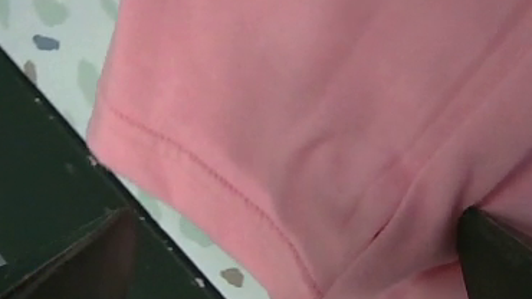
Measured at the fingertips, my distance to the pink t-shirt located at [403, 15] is 6.0cm.
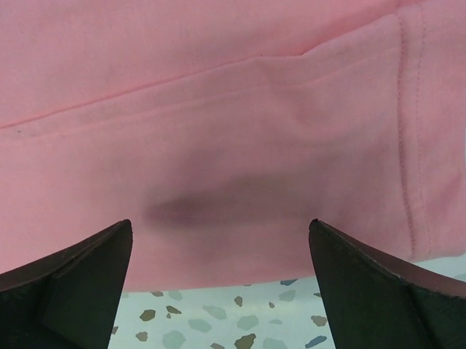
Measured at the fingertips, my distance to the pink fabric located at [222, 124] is 5.0cm.
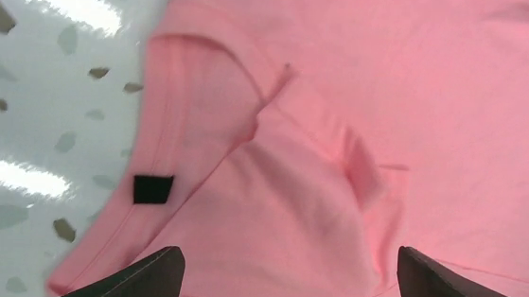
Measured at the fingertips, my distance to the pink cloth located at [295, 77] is 12.1cm.
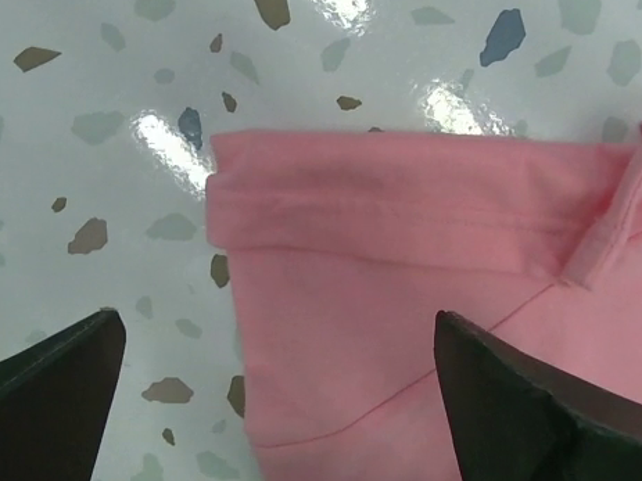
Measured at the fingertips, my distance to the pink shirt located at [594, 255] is 13.6cm.
